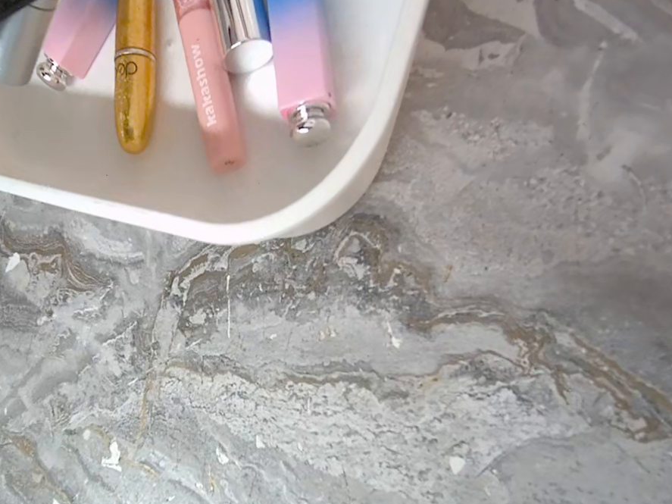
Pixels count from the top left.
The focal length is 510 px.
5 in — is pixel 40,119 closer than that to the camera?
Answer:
Nope
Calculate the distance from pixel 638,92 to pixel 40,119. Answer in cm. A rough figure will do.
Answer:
The segment joining pixel 638,92 and pixel 40,119 has a length of 26 cm.
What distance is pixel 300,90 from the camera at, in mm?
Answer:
From the lens, pixel 300,90 is about 205 mm away.
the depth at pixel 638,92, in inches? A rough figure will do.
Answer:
From the lens, pixel 638,92 is about 8 in away.
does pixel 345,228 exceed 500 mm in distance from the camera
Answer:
Nope
